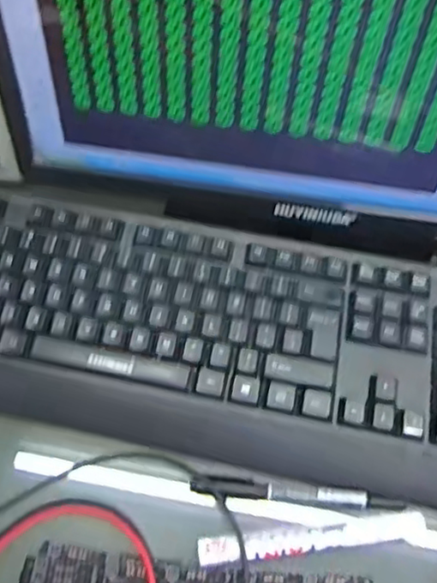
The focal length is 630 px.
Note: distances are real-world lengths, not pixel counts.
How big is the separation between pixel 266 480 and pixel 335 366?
88mm

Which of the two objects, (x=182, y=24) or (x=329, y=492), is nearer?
(x=182, y=24)

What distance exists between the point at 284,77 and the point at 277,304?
6.55 inches

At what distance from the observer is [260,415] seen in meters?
0.445

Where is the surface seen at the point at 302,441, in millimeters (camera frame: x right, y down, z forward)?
(56, 98, 444)

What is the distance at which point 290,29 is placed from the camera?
332 millimetres

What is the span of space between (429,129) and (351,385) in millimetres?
178

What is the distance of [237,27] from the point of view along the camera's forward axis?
336 mm

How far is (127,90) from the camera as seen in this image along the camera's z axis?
0.384 meters

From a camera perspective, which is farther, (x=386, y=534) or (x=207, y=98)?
(x=386, y=534)

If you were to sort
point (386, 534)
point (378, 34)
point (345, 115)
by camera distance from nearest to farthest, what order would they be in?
point (378, 34)
point (345, 115)
point (386, 534)

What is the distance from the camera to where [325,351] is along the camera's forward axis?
0.453 metres

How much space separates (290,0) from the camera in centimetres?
31.7

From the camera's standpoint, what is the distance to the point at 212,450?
0.450 m

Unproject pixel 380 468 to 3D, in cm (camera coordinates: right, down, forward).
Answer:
(10.4, 11.2, 43.9)

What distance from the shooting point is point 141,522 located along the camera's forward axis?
17.02 inches

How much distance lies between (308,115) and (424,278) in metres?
0.161

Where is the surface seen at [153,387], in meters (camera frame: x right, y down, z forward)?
(-0.045, 0.064, 0.447)

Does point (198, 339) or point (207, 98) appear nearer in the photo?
point (207, 98)

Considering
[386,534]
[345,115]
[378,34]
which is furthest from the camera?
[386,534]

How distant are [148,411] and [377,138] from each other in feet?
0.782

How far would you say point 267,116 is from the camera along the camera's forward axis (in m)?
0.386

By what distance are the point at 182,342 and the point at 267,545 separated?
13.6cm
